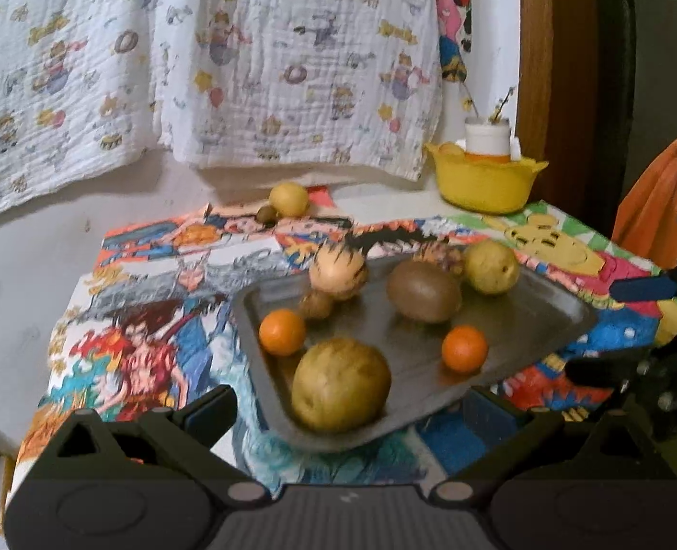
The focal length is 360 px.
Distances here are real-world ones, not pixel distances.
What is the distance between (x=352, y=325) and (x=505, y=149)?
0.436m

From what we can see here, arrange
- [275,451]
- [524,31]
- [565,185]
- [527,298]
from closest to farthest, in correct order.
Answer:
[275,451] → [527,298] → [524,31] → [565,185]

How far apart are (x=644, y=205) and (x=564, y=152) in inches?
8.77

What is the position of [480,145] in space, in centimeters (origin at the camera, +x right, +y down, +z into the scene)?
(23.2, -21.9, 52.8)

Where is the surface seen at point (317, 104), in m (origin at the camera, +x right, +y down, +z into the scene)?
(-0.035, -0.269, 0.513)

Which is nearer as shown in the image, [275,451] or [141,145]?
[275,451]

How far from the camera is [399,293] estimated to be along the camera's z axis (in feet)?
0.927

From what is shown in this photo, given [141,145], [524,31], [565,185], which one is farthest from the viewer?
[565,185]

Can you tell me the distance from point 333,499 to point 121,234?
1.776 ft

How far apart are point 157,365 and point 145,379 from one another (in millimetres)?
16

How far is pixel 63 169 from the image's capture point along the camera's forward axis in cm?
39.7

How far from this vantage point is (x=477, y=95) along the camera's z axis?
0.633 m

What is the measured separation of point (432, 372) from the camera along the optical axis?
9.44 inches

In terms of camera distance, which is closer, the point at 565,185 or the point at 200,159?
the point at 200,159

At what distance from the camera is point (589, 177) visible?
66.3 cm

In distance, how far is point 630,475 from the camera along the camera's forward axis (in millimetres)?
45

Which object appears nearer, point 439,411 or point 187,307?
point 439,411

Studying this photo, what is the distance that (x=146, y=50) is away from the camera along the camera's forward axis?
37.8 centimetres

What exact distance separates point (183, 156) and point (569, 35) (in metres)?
0.741

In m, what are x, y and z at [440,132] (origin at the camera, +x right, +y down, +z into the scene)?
(0.196, -0.281, 0.634)

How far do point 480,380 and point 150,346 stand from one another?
24.7 centimetres

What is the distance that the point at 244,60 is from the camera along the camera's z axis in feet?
1.425

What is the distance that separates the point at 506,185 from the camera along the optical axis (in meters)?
0.511
